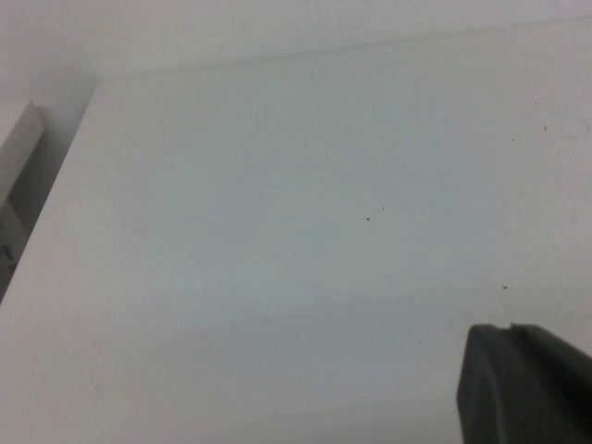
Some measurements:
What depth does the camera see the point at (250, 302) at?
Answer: Roughly 0.350 m
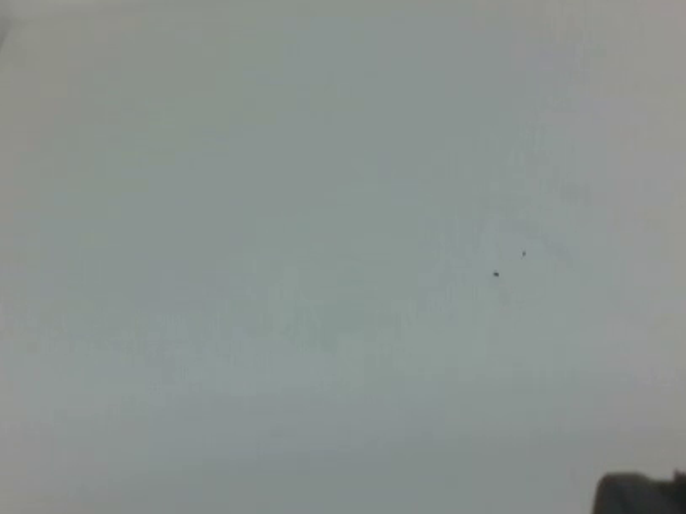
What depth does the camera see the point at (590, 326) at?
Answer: Roughly 0.363 m
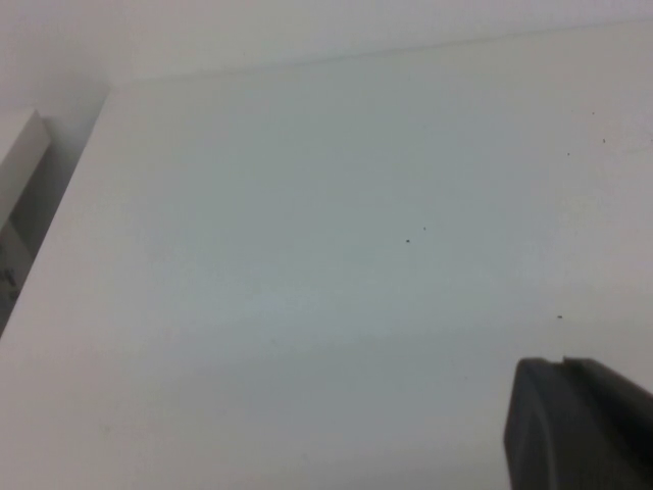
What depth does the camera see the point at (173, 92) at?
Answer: Roughly 0.620 m
